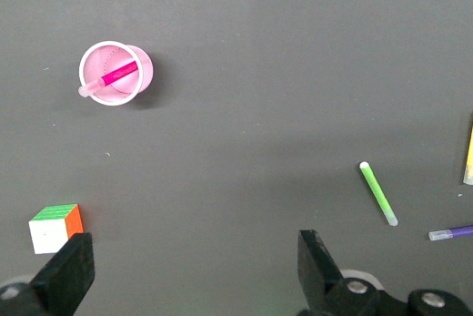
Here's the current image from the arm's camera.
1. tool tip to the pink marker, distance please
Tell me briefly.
About 38.3 cm straight-line.
